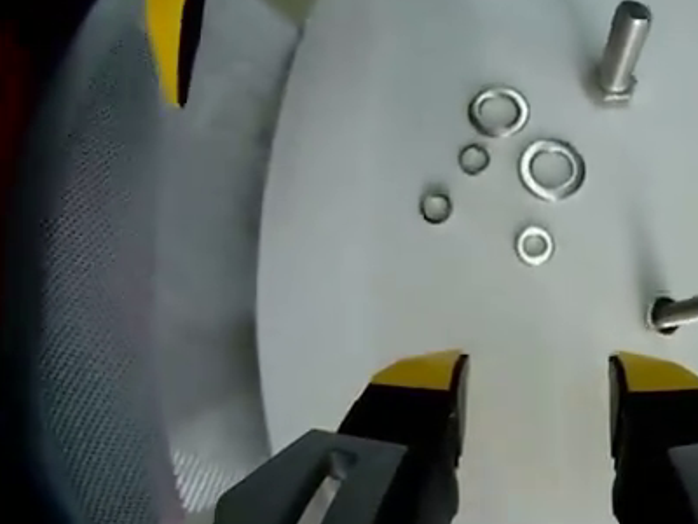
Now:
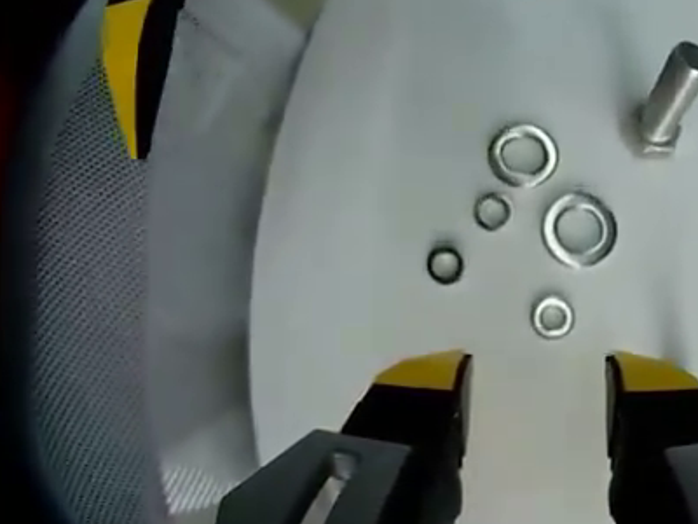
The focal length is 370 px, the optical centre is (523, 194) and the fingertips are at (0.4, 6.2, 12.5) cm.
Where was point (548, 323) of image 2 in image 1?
[530, 250]
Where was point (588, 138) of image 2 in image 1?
[554, 93]
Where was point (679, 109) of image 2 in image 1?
[630, 59]
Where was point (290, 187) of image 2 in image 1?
[292, 165]
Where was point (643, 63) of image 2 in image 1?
[597, 26]
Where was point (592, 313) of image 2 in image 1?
[570, 240]
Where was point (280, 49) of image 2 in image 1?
[276, 43]
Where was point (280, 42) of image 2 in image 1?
[276, 37]
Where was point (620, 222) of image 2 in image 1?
[587, 161]
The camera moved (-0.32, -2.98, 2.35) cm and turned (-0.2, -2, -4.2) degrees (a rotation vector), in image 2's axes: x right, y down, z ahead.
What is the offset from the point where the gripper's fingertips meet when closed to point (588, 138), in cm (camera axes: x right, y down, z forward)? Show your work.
Match in image 1: (554, 93)
Lens distortion: small
Corrected for the turn = (554, 93) rotated by (0.2, 2, 4.2) degrees = (574, 94)
Disparity in y = 94 - 138 = -44 px
Pixels from centre = 94 - 194 = -100 px
Depth = (focal length · move down - pixels from centre · move ahead) / disparity = (370 · (-2.98) - (-100) · 2.35) / (-44) = (-1102.6 - (-235)) / (-44) = -867.6 / (-44) = 19.7 cm
Right of the camera = (x - centre x) · depth / focal length = (588 - 523) · 19.7 / 370 = 3.5 cm
Down from the camera = (y - centre y) · depth / focal length = (138 - 194) · 19.7 / 370 = -3.0 cm
From the fingertips = (right, down, depth) - fingertips = (3.5, -3.0, 19.7) - (0.4, 6.2, 12.5) = (3.1, -9.2, 7.2) cm
Would closing now pinch that exact spot? no
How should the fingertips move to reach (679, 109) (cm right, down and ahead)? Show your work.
Match in image 1: (630, 59)
Lens distortion: too large to triangulate
Estimated depth ≈ 15.8 cm
Right of the camera ≈ 7.3 cm
Down from the camera ≈ -4.0 cm
From the fingertips = (right, down, depth) - fingertips = (7.3, -4.0, 15.8) - (0.4, 6.2, 12.5) = (6.9, -10.2, 3.3) cm
Would closing now pinch that exact spot? no
